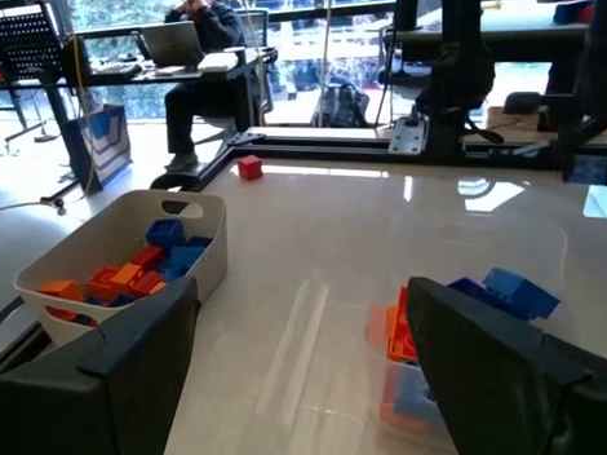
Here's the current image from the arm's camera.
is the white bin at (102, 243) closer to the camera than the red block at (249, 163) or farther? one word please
closer
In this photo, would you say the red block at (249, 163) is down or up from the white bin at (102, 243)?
up
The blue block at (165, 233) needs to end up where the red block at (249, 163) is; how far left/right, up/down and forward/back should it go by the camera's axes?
9.7 cm to the right; 11.1 cm up; 19.8 cm forward
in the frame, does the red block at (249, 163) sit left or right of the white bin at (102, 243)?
right
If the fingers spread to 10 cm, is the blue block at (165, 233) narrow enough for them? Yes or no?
yes
